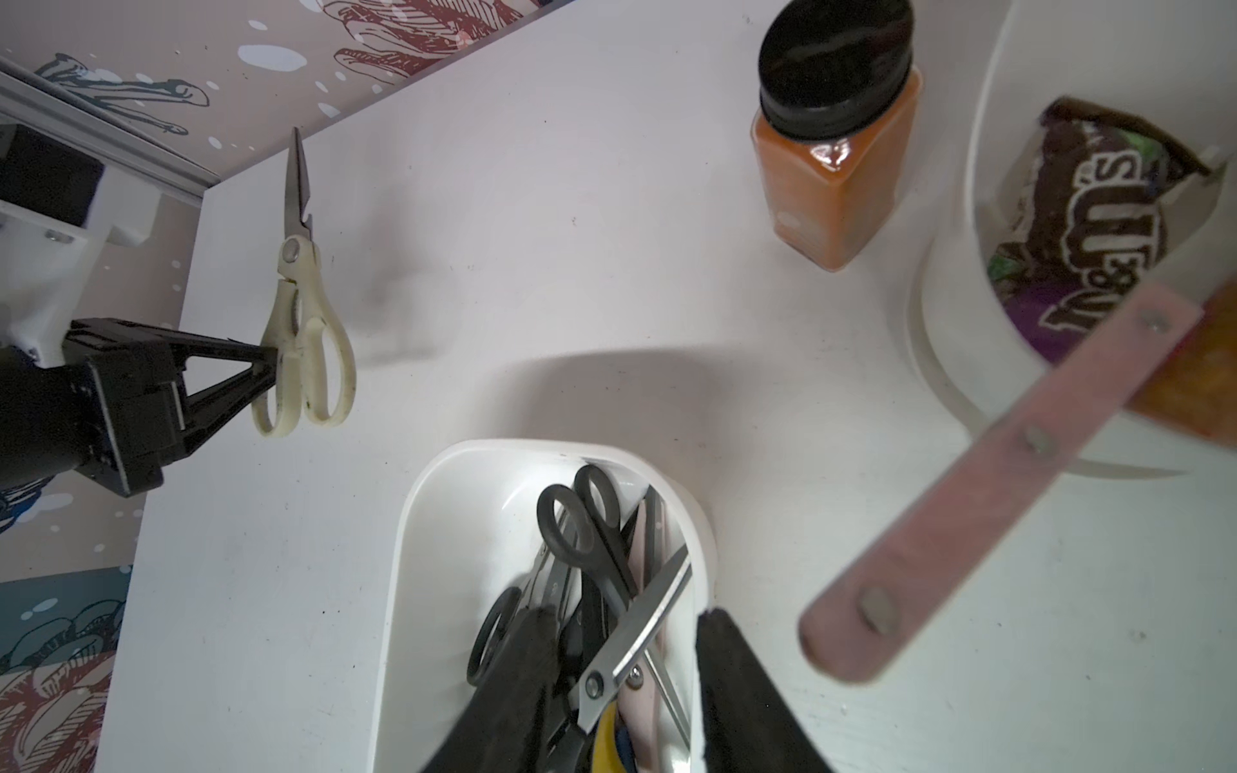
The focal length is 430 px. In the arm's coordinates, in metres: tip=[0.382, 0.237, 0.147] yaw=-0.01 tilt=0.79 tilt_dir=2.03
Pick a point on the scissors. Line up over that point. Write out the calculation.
Scissors: at (303, 315)
Spot straight below the gripper: (731, 555)
Offset right in the image ≈ -0.230 m
Offset up in the image ≈ 0.124 m
Image right, in the arm's axes = (cos(yaw), sin(yaw)) = (cos(-0.01), sin(-0.01)) = (1.000, -0.010)
Image up, in the arm's axes = (-sin(yaw), cos(yaw)) = (0.010, 1.000)
Move = offset right · image right + offset up · image up = -0.230 · (1.000, -0.010) + 0.124 · (0.010, 1.000) = (-0.229, 0.126) m
New position = tip + move = (0.382, 0.237) + (-0.229, 0.126) = (0.153, 0.363) m
Distance to move = √((-0.229)² + 0.126²) = 0.261 m
Lined up to begin with (within 0.02 m)? 0.261 ≥ 0.02, so no
